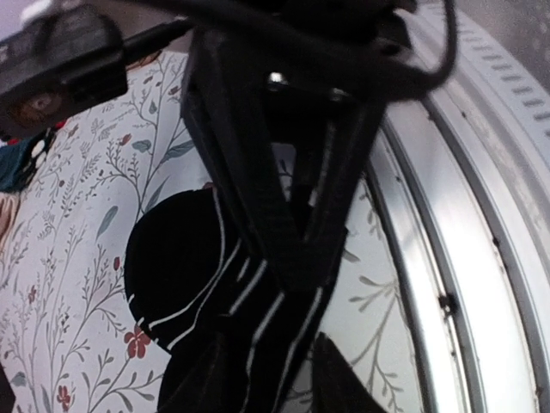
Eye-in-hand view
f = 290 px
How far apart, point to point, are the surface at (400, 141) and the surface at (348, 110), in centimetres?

Around 5.4 centimetres

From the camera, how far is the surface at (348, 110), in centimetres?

Around 9.0 centimetres

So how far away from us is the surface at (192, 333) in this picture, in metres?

Around 0.108 metres

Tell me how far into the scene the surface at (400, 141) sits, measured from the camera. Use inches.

Around 5.1 inches

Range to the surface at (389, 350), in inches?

Around 3.5 inches

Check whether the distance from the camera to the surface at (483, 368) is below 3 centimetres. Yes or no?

No

